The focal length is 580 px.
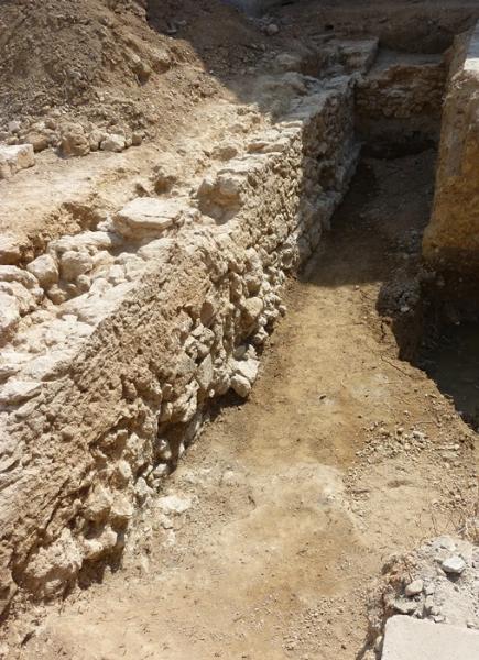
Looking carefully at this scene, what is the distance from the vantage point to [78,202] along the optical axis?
15.9 ft

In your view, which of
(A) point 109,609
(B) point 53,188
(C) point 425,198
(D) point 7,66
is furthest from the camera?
(C) point 425,198

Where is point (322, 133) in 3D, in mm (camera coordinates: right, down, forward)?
(1046, -2489, 7375)

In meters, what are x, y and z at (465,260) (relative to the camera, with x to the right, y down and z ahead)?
(2.47, -0.77, 6.38)

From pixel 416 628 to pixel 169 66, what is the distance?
21.1 feet

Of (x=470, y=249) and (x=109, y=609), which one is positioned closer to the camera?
(x=109, y=609)

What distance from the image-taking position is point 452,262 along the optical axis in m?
6.42

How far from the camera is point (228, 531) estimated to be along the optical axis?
162 inches

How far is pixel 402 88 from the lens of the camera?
8.52 meters

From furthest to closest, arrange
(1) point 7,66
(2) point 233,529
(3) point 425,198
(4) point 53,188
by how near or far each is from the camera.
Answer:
(3) point 425,198
(1) point 7,66
(4) point 53,188
(2) point 233,529

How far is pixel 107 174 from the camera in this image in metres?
5.33

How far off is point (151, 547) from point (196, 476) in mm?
713

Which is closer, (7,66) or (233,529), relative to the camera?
(233,529)

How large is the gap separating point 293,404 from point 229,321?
0.94m

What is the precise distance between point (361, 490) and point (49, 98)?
4.85 m

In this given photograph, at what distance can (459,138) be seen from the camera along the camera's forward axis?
19.4 feet

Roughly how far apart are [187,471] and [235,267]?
1.83m

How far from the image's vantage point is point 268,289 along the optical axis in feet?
19.7

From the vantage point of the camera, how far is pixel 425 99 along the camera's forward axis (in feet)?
28.0

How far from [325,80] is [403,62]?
1.36 m

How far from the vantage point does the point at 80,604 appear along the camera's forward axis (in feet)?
11.0

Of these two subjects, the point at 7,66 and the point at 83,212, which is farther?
the point at 7,66

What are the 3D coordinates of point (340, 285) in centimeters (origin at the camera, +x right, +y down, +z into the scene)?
(114, -50, 653)
